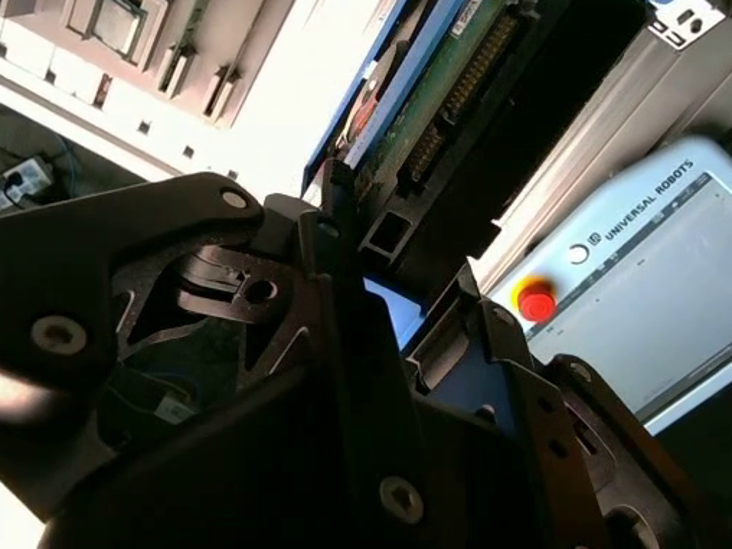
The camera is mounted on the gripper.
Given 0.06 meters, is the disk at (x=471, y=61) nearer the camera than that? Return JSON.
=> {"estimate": false}
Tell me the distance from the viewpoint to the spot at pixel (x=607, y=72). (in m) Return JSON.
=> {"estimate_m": 0.114}
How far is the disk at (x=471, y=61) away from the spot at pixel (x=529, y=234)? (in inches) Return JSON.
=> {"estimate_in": 15.2}
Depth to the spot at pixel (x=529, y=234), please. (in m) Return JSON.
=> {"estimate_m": 0.484}
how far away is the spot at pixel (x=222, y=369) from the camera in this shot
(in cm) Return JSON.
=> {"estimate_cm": 155.1}
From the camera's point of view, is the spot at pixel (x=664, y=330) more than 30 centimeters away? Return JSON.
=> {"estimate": true}
